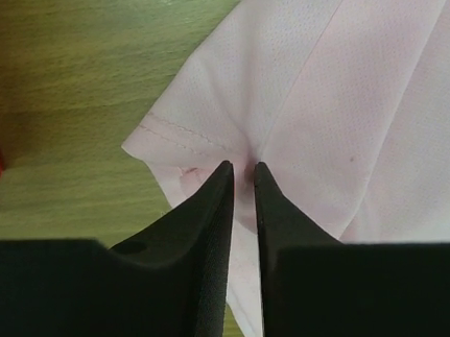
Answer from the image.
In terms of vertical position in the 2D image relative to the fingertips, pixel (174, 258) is further down.
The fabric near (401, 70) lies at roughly 6.2 inches from the camera.
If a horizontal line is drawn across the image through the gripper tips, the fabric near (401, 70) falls above it.
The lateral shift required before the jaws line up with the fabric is 2.4 inches to the right.
